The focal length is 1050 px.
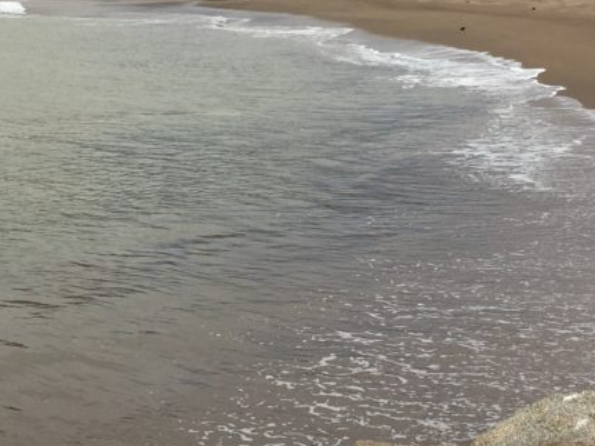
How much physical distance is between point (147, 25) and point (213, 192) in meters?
23.0

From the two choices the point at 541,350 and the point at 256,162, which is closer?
the point at 541,350

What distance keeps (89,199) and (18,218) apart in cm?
104

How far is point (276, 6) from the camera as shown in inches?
1604

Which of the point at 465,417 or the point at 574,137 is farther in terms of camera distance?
the point at 574,137

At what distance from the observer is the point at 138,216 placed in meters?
11.4

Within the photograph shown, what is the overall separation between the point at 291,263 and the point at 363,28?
78.7ft

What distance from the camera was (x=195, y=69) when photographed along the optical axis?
23220mm

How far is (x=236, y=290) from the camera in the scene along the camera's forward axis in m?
9.19

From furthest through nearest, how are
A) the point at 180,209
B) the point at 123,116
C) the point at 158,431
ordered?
the point at 123,116, the point at 180,209, the point at 158,431

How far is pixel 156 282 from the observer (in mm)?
9352

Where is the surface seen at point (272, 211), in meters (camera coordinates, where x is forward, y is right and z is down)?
(11.68, -0.28, -0.13)

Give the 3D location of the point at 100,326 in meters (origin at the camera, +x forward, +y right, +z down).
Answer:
(8.30, -1.56, 0.81)

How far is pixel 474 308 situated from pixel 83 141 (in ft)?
27.1

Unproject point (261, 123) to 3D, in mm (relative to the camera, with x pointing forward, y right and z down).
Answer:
(16875, -581, -1604)

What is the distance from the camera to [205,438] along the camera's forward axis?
6638 mm

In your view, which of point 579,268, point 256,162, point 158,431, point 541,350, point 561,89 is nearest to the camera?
point 158,431

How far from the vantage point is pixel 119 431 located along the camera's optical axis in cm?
666

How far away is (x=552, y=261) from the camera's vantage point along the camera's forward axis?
32.7 ft

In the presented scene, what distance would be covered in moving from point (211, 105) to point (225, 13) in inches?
847

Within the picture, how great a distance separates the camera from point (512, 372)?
7.60 m

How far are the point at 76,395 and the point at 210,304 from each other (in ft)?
6.43

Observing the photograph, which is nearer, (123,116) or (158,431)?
(158,431)
